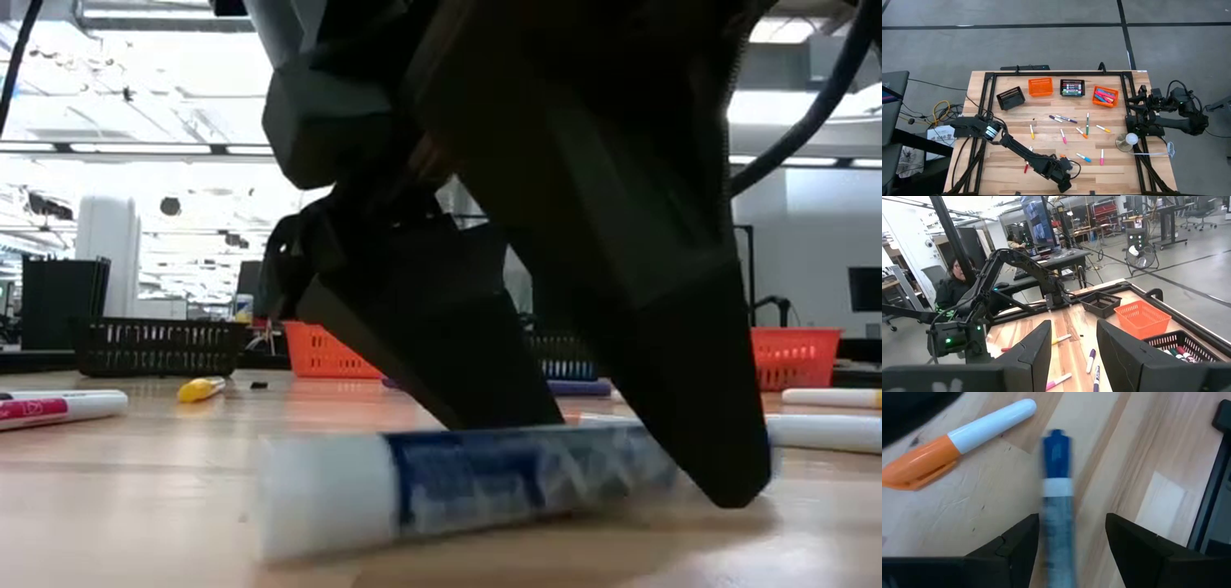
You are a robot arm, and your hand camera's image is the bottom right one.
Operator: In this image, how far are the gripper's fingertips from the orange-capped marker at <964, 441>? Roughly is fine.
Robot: 3 inches
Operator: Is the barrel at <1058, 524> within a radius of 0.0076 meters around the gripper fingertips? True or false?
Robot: False
